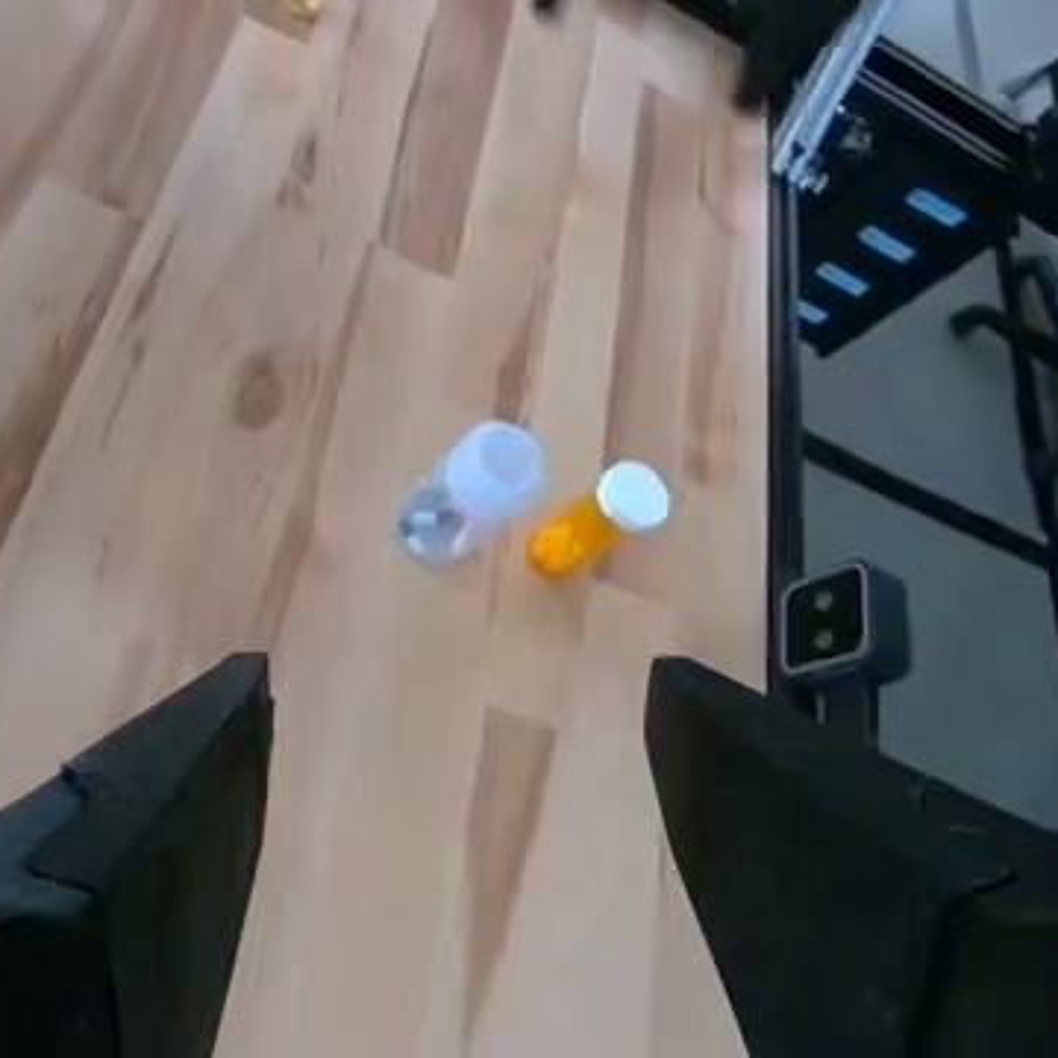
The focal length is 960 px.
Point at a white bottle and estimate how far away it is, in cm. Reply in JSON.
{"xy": [480, 486], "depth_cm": 33.2}
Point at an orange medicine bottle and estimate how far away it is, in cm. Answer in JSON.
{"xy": [624, 509], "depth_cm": 34.7}
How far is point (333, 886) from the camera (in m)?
0.317
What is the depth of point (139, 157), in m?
0.399
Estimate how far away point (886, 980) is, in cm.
6.7
